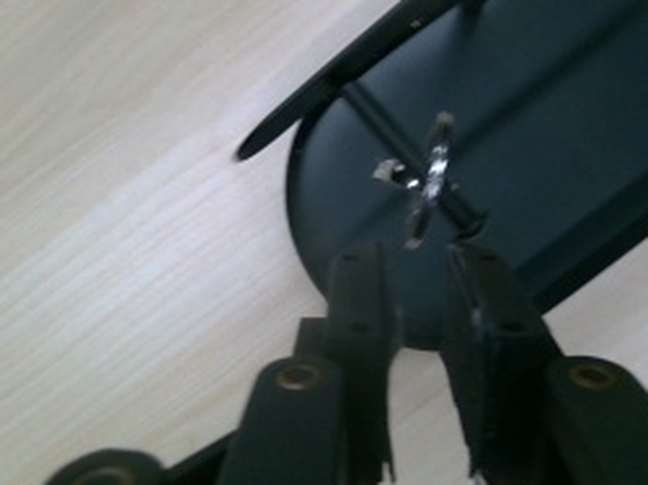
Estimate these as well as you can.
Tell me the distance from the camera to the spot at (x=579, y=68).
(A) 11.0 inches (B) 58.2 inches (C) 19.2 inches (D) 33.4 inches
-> (A)
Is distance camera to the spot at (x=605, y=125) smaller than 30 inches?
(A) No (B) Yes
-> (B)
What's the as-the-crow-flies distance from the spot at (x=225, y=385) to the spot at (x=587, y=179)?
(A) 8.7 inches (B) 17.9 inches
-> (A)
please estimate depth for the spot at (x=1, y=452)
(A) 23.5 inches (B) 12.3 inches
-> (B)
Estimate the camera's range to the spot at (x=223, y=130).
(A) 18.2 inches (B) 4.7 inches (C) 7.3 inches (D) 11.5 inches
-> (D)
